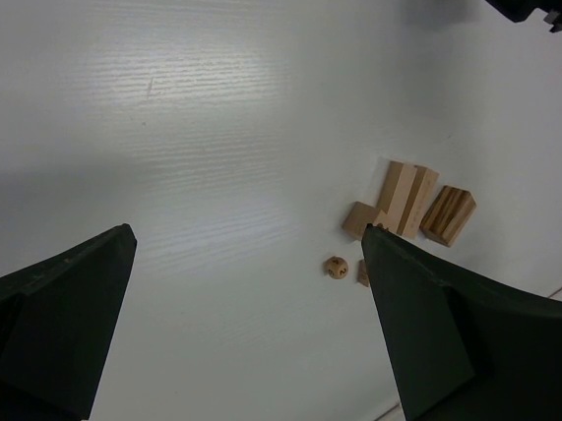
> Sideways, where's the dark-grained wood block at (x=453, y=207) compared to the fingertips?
right 21 cm
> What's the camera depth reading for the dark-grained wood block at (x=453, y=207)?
about 42 cm
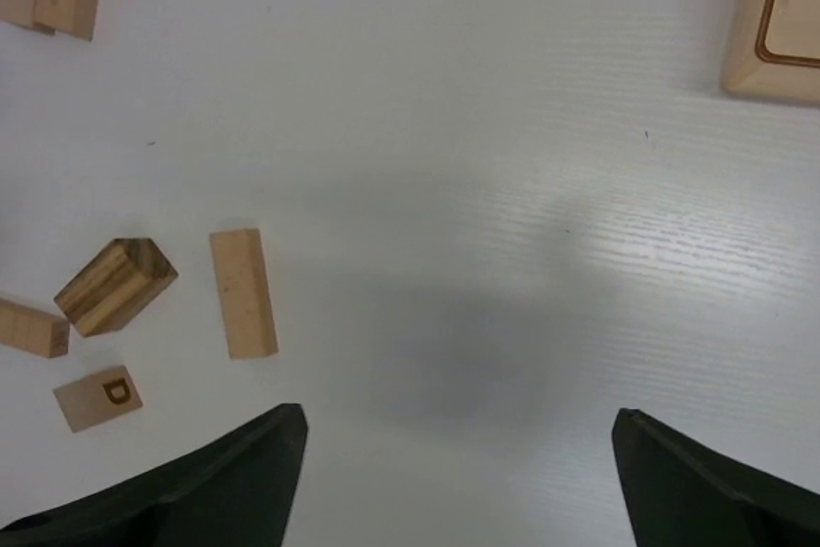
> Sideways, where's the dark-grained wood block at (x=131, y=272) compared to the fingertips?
left 19 cm
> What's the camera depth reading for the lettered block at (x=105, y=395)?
about 34 cm
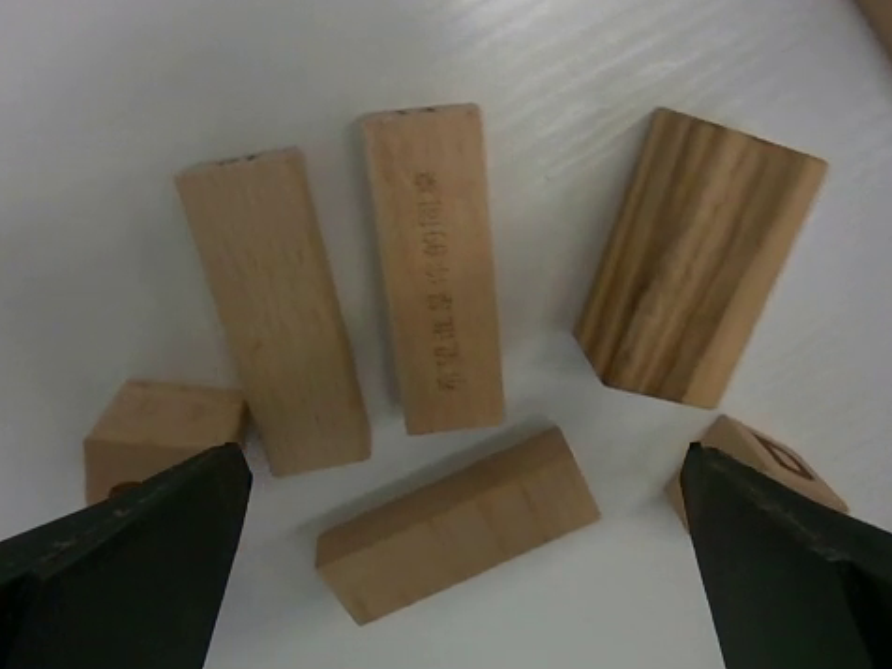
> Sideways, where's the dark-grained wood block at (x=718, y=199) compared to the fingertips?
right 5 cm
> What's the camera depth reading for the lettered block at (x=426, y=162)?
about 15 cm
